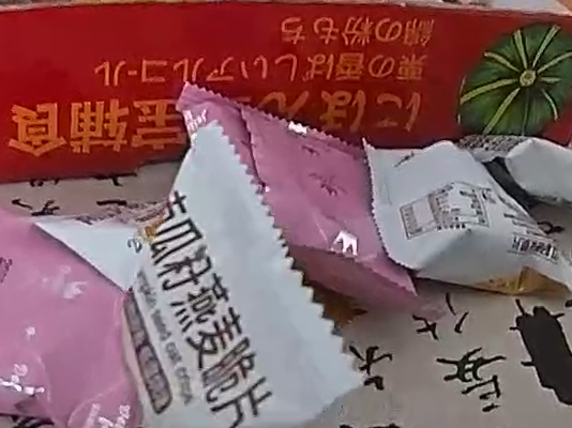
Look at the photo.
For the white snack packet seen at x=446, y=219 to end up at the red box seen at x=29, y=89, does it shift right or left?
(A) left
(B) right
A

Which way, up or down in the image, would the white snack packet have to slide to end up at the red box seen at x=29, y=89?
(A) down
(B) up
B

